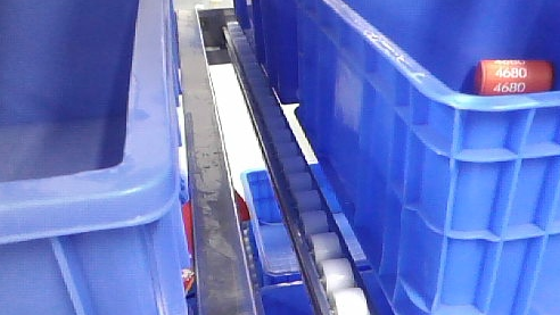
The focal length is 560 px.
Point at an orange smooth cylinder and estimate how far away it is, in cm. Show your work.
Position in the image: (499, 77)
Edge pixels: (475, 77), (552, 77)
Size in pixels = 552 - 475 = 77 px
Physical size: about 8.9 cm
Distance from the camera = focal length * physical size / size in pixels = 560 * 8.9 / 77 = 64.7 cm
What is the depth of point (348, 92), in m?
0.428
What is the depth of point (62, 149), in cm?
57.7
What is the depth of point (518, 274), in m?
0.319
